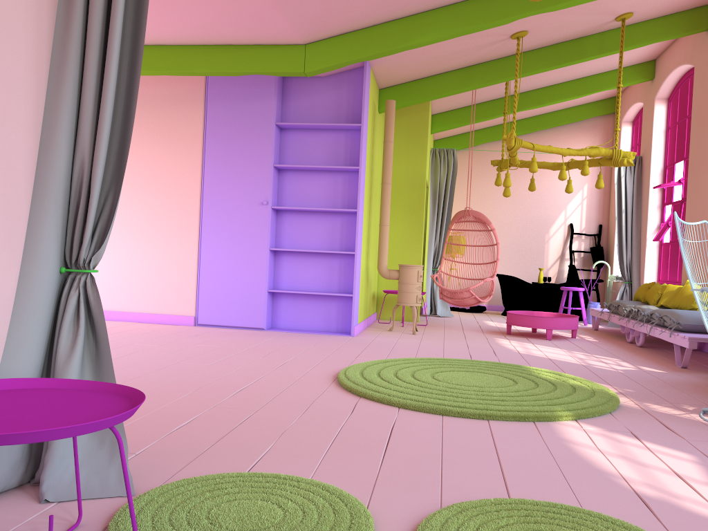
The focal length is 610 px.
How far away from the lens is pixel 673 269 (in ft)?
28.8

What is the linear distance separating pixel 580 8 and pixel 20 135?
6.20 metres

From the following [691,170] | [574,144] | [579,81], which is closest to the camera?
[691,170]

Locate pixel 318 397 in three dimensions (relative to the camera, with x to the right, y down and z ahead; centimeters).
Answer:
(-22, 76, 372)

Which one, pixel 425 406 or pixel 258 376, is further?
pixel 258 376

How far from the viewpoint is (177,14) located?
5408 mm

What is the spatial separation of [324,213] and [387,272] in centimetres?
109

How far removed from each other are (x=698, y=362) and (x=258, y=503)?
554 cm

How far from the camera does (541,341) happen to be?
717cm

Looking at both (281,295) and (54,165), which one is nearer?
(54,165)

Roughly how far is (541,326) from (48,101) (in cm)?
627

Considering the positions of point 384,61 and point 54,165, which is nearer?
point 54,165

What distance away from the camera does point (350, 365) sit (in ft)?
16.2

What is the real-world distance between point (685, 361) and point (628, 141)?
21.5 feet

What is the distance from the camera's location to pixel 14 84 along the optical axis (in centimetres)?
209

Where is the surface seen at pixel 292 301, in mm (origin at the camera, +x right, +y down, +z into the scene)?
(-718, 339, 7116)

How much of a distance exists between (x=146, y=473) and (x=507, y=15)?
202 inches

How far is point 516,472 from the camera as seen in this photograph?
253cm

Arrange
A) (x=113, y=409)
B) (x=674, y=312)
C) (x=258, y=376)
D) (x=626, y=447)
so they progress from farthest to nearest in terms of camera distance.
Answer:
1. (x=674, y=312)
2. (x=258, y=376)
3. (x=626, y=447)
4. (x=113, y=409)

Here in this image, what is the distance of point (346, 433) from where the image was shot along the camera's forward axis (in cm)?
300

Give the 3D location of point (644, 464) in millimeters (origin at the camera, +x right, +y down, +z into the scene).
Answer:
(1295, 856, 2738)

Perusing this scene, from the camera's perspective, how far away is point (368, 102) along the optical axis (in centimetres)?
697

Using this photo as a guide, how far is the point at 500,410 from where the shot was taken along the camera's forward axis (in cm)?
344
